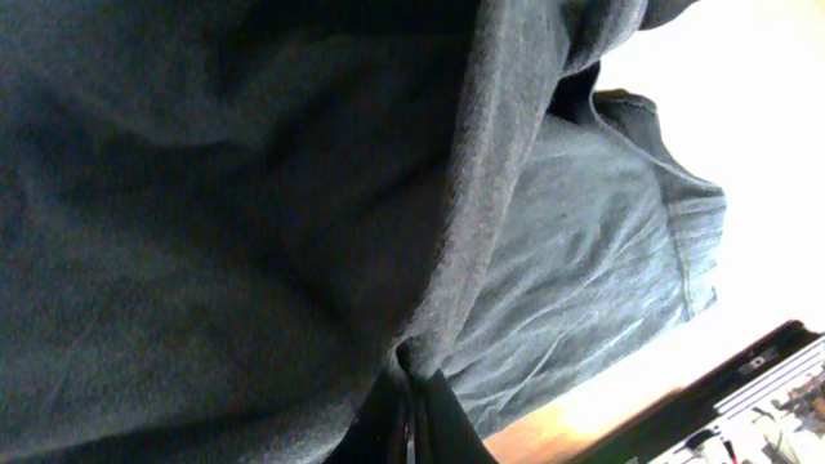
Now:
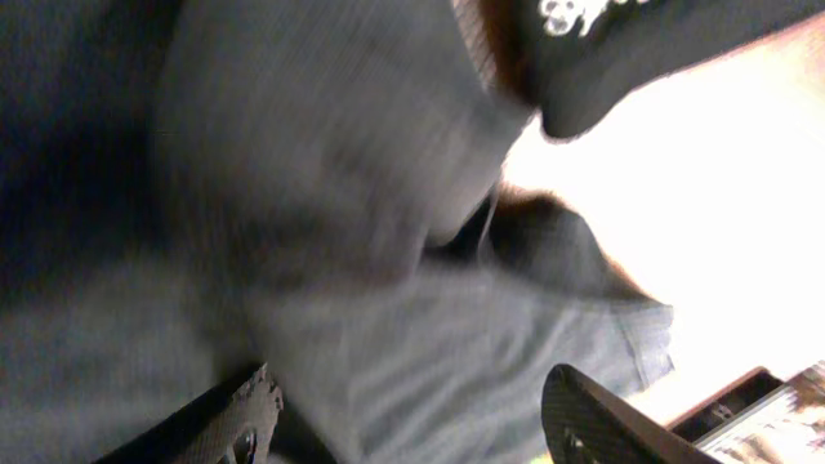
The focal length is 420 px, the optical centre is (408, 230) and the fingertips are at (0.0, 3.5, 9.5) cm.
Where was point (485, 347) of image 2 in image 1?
[560, 241]
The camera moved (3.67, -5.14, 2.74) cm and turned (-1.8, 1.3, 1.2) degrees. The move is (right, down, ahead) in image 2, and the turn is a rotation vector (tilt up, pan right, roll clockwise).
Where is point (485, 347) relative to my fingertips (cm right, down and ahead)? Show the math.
Same point in image 1: (560, 241)
Lens distortion: small
With the camera's turn undone = (560, 241) rotated by (1.8, -1.3, -1.2) degrees = (549, 225)
Disparity in y = 225 - 347 = -122 px
Pixels from centre = 225 - 230 = -5 px
Depth = (focal length * move down - pixels from centre * move ahead) / disparity = (420 * (-5.14) - (-5) * 2.74) / (-122) = (-2158.8 - (-13.7)) / (-122) = -2145.1 / (-122) = 17.6 cm
Right of the camera = (x - centre x) * depth / focal length = (485 - 408) * 17.6 / 420 = 3.2 cm
Down from the camera = (y - centre y) * depth / focal length = (347 - 230) * 17.6 / 420 = 4.9 cm
Offset = (right, down, depth) - fingertips = (3.2, 4.9, 17.6) - (0.0, 3.5, 9.5) = (3.2, 1.4, 8.1) cm
Would closing now pinch that exact spot? no
